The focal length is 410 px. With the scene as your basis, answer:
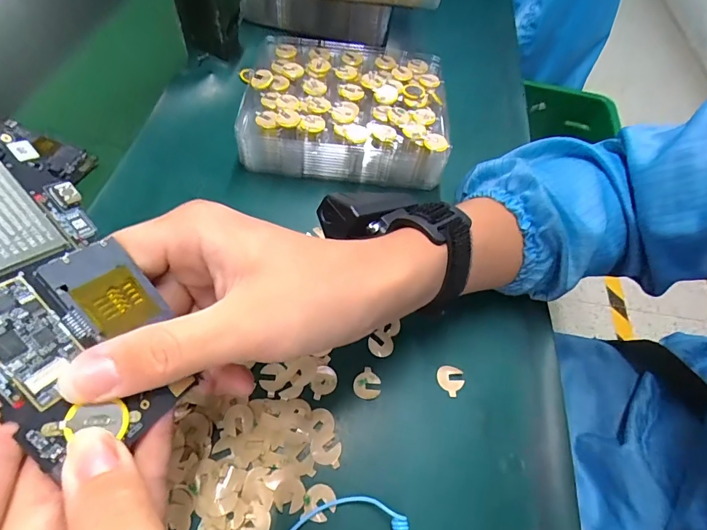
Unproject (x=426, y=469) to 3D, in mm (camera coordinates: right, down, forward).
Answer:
(42, 119, 240)

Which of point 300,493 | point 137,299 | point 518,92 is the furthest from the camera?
point 518,92

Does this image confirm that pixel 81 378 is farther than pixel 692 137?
No

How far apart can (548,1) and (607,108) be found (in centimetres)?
22.2

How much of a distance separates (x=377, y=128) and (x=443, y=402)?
0.710 feet

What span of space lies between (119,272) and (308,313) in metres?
0.079

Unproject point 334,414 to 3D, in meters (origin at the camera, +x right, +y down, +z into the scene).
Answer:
(-0.012, 0.091, 0.252)

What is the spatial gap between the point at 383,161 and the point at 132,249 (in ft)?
0.699

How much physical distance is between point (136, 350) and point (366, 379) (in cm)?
15.3

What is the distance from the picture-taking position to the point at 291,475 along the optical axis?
0.747ft

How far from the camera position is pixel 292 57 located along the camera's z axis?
0.380 meters

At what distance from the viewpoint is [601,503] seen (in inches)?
13.99

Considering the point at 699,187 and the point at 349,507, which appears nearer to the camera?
the point at 349,507

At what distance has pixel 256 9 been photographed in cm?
46.1

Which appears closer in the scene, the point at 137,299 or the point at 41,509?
the point at 41,509

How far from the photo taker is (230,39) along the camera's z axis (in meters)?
0.402

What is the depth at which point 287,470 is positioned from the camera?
229 mm

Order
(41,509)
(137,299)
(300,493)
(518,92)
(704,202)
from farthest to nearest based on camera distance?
(518,92) → (704,202) → (300,493) → (137,299) → (41,509)

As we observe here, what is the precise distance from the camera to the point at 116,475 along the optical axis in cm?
13.0

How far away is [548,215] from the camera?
0.829ft

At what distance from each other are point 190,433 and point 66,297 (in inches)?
4.55

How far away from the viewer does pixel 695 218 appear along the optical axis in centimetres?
25.8

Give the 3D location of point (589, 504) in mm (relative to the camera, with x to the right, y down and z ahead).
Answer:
(208, 211, 363)
